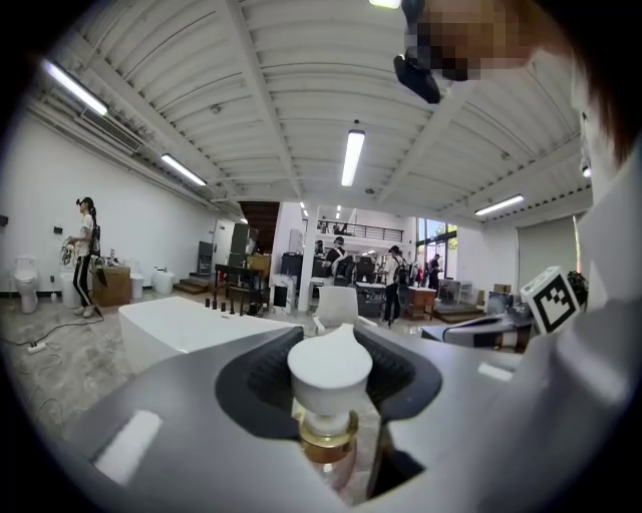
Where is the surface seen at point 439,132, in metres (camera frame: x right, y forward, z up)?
(1.281, 1.156, 1.363)

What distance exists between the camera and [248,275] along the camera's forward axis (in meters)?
2.924

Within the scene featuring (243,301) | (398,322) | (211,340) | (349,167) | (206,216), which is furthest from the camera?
(206,216)

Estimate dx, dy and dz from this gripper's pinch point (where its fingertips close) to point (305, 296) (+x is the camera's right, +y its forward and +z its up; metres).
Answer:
(-0.448, 3.180, -0.887)

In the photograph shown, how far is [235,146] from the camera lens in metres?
1.949

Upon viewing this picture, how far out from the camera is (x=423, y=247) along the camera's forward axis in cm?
612.3

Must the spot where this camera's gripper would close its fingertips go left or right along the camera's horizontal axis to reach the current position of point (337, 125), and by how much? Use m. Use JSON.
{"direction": "right", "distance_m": 0.149}

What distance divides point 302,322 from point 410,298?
2576mm

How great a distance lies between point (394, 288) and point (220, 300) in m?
3.878

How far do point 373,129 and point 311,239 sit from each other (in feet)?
8.057

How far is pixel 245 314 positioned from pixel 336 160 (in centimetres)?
306.8

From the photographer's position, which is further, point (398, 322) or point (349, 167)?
point (398, 322)

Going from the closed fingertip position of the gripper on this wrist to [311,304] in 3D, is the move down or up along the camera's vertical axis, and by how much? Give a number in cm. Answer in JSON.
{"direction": "down", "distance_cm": 103.2}

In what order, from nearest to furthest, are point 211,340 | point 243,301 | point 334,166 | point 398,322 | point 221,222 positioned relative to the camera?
1. point 211,340
2. point 243,301
3. point 334,166
4. point 398,322
5. point 221,222

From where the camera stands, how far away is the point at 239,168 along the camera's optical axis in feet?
8.474

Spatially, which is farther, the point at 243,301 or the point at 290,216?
the point at 290,216

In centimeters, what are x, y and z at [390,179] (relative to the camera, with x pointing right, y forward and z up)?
(122.3, 252.1, 139.4)

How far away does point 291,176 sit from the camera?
8.413ft

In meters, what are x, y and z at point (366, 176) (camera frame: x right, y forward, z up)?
(0.794, 2.649, 1.487)

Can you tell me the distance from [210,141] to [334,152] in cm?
205.1

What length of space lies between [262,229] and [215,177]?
2271 mm

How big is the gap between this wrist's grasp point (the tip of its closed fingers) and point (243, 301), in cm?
139.5

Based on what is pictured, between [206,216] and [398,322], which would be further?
[206,216]

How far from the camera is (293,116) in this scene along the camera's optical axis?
1.455m

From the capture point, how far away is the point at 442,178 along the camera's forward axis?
7.151 feet

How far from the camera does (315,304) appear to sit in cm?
315.3

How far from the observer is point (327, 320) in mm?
1514
